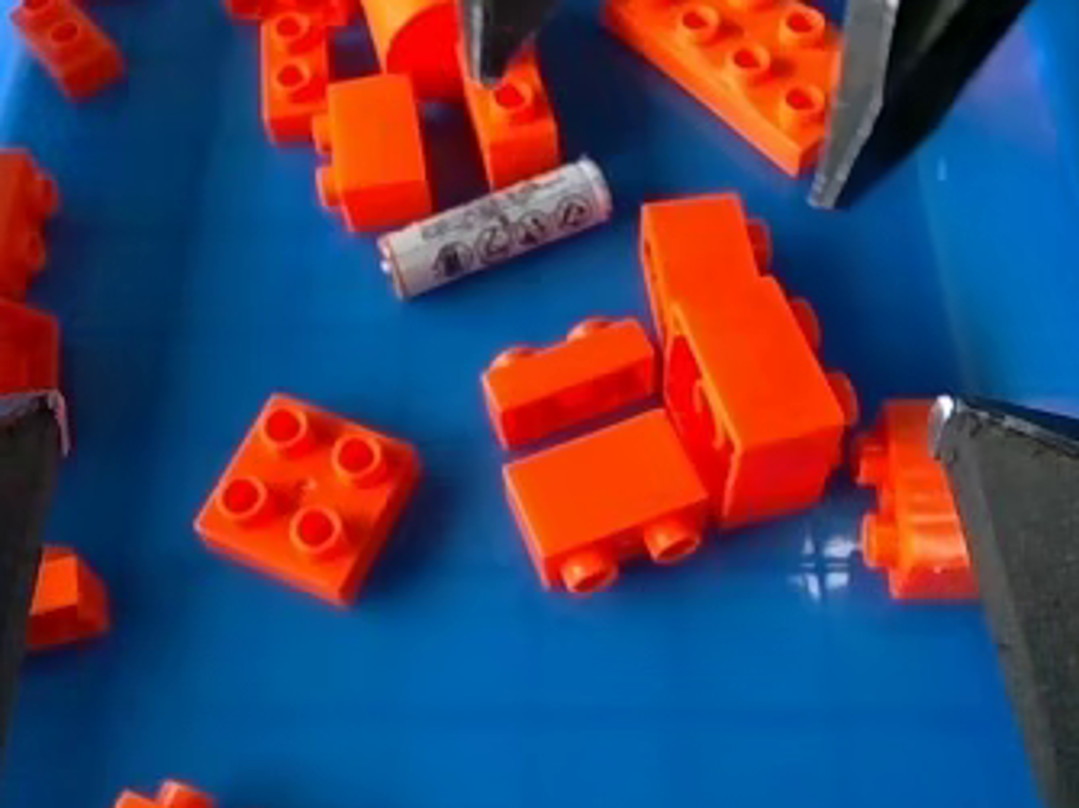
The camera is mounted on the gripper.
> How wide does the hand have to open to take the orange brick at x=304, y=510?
About 0.031 m across.
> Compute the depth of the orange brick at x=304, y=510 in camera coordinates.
About 0.217 m.
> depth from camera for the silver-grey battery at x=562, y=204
Roughly 0.245 m from the viewpoint.
